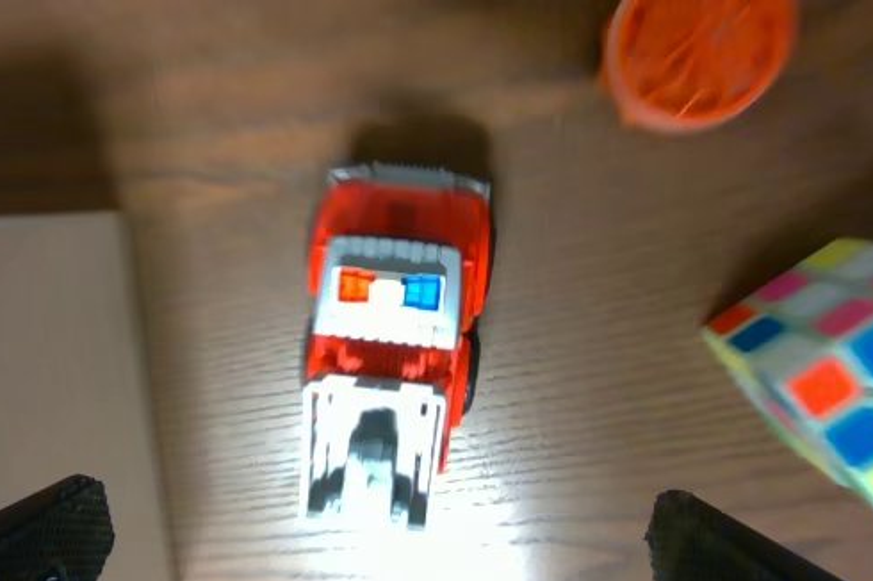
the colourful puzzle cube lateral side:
Right
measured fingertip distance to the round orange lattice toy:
17.1 centimeters
